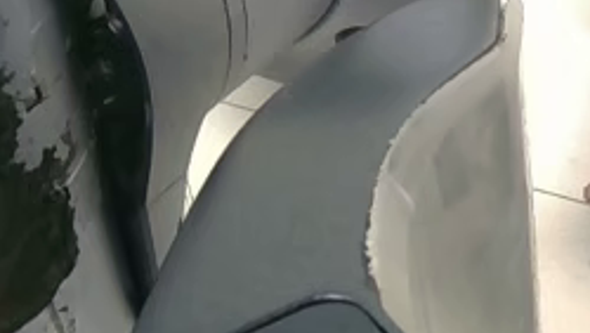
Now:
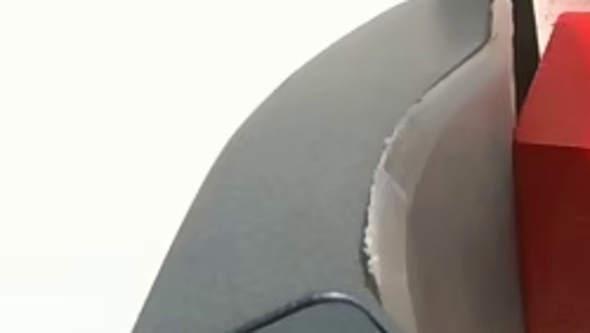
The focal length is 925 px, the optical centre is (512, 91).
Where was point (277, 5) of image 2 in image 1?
out of view
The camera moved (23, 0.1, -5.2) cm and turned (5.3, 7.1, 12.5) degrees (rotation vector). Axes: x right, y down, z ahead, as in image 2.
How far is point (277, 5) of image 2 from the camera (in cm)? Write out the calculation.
Match in image 1: out of view, so can't triangulate
Depth ≈ 19.2 cm
